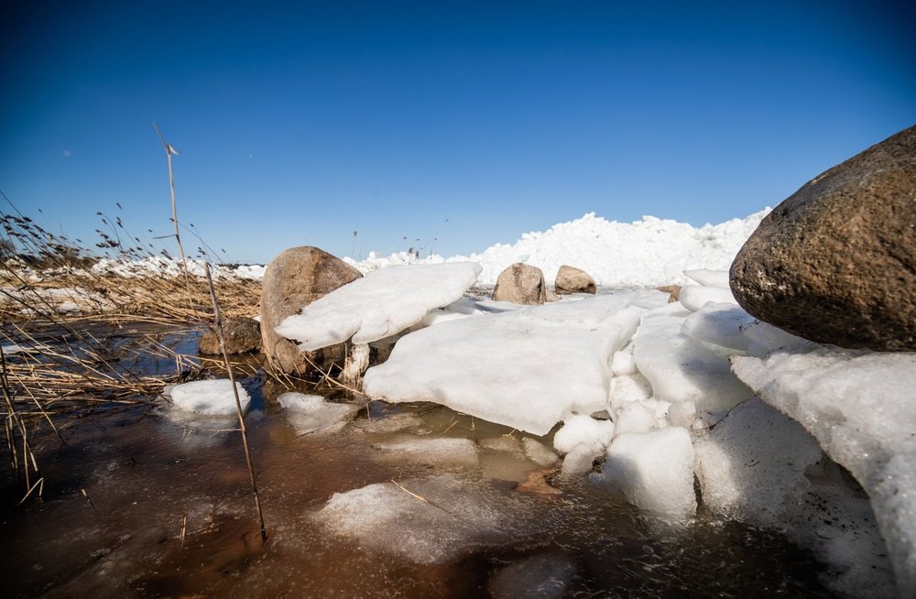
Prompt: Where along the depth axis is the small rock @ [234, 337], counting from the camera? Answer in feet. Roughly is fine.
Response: 9 feet

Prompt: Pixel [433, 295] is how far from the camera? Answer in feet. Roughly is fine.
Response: 7 feet

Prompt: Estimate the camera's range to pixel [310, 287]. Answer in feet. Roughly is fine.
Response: 7 feet

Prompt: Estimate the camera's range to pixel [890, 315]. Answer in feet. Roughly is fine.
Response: 3 feet

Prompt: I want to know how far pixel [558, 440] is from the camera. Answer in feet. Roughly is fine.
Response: 4 feet

